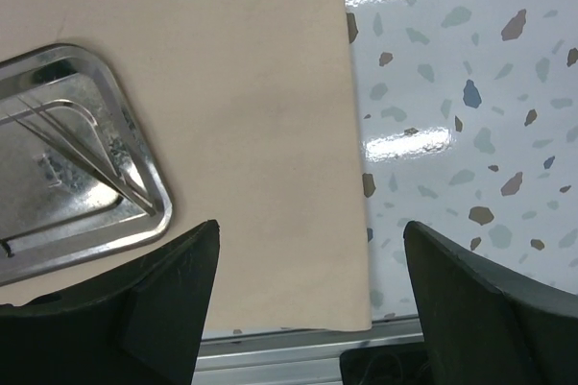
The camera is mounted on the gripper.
Counting only the direction the gripper points, the smooth tan cloth at (223, 42) is ahead of the jaw tips by 17 centimeters.
To grasp the crossed tweezers at (78, 155), the jaws have to slide left.
The crossed tweezers at (78, 155) has a depth from the camera of 30 centimeters.
In this image, the smooth tan cloth at (223, 42) sits on the gripper's left.
